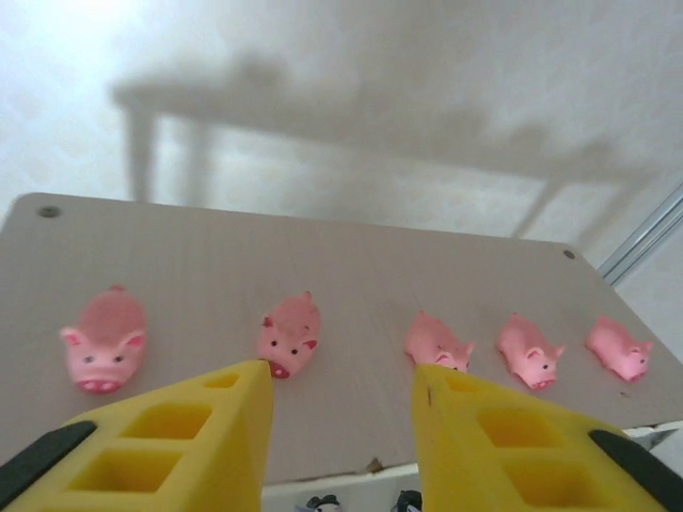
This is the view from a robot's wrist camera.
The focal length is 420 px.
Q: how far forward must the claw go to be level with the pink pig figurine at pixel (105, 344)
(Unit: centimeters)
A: ~7 cm
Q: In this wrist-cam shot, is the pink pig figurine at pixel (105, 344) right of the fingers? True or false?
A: false
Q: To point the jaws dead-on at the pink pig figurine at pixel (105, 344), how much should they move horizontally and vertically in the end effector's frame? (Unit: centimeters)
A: left 11 cm; down 5 cm
